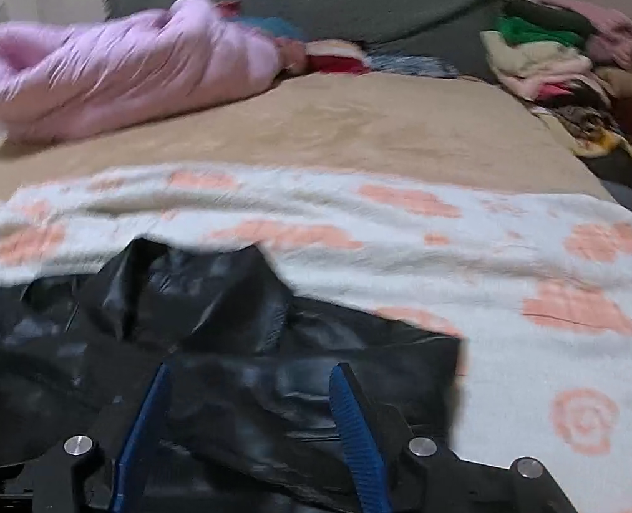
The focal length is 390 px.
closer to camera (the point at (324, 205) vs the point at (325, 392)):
the point at (325, 392)
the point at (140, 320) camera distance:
278 mm
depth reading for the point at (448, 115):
889 mm
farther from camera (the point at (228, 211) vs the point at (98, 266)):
the point at (228, 211)
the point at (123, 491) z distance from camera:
57 mm
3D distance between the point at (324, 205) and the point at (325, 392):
286 mm
